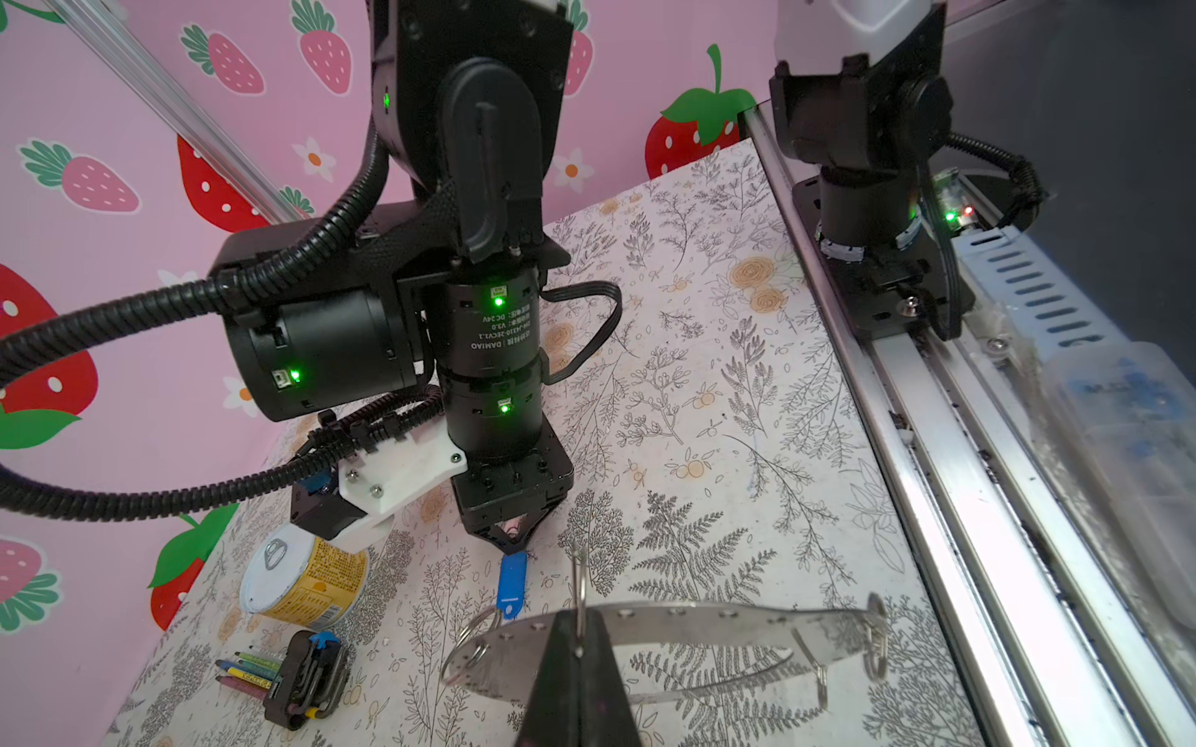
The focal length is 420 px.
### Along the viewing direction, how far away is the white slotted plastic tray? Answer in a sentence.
The z-distance from the camera to the white slotted plastic tray is 0.259 meters.

